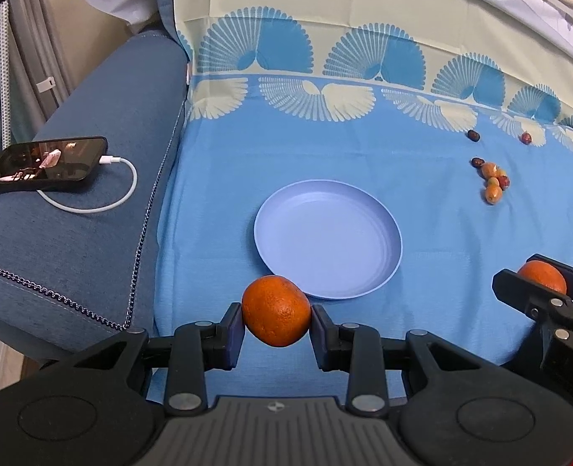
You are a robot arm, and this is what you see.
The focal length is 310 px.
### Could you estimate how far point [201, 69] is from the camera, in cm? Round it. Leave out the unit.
63

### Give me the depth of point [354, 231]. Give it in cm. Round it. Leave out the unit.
45

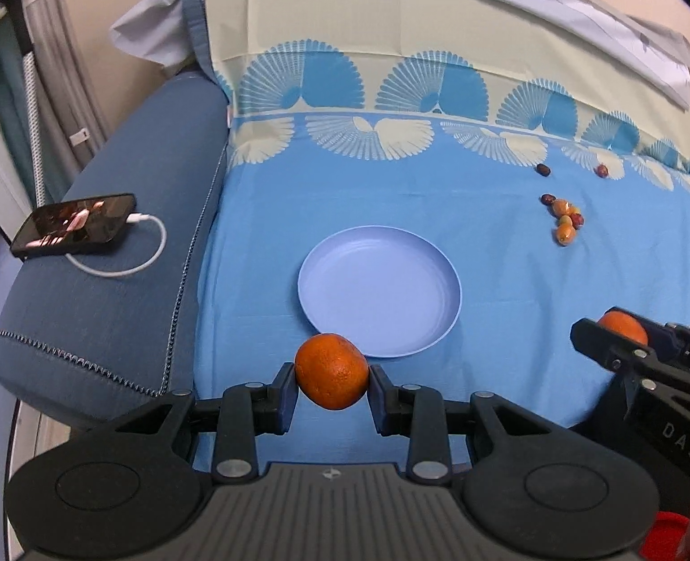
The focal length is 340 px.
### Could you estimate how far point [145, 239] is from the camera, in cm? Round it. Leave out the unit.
30

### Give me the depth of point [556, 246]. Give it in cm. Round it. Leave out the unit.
49

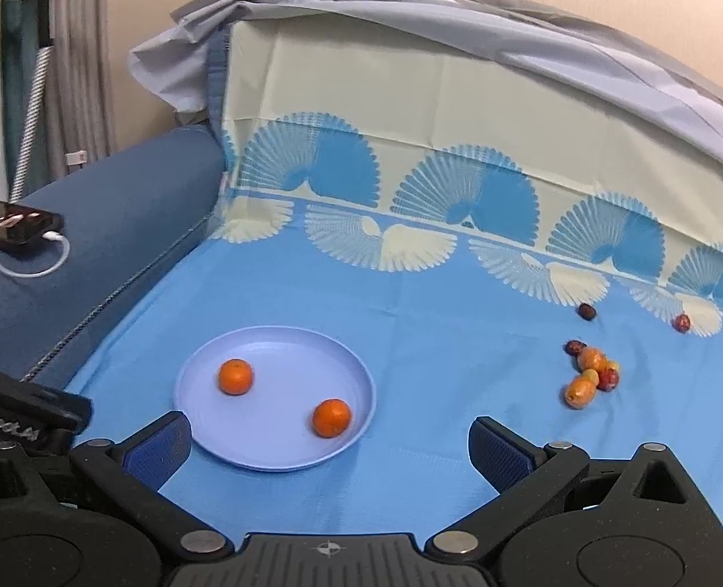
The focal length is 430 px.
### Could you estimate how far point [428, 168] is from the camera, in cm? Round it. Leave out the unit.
76

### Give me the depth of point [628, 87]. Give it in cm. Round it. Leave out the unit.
63

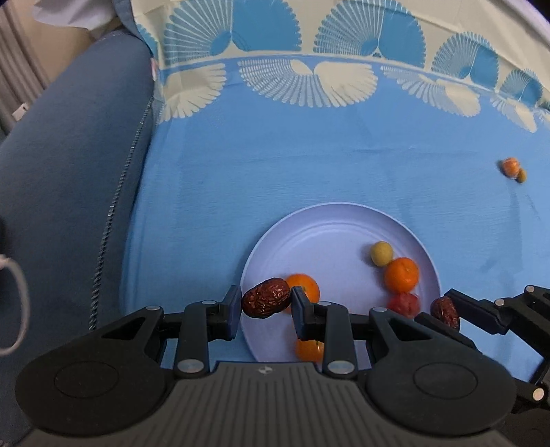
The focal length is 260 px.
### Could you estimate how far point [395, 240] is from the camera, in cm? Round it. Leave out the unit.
25

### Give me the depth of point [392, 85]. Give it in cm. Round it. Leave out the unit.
42

